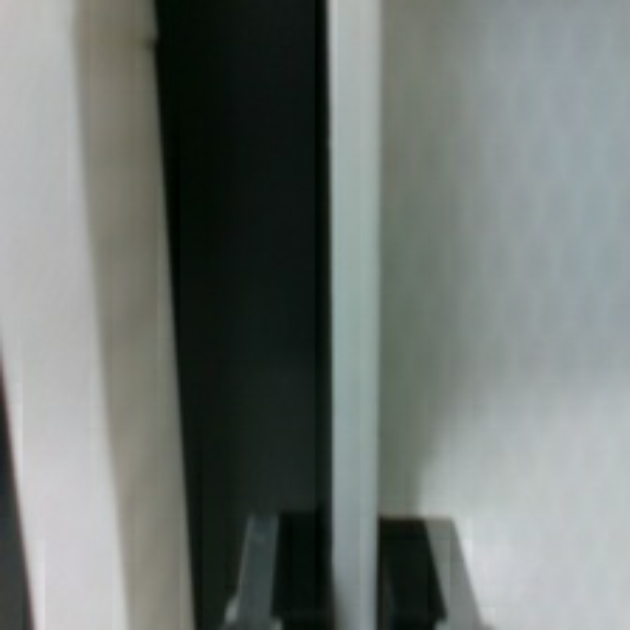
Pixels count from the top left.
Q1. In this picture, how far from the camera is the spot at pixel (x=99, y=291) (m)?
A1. 0.084 m.

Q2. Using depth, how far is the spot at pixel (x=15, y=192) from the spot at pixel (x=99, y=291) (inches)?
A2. 0.7 in.

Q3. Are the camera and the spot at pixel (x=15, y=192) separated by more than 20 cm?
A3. No.

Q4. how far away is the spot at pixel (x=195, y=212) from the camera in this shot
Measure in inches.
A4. 4.2 in.

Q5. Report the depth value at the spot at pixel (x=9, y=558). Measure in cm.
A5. 12.8 cm.

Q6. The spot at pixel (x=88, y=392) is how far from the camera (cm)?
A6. 8.6 cm.

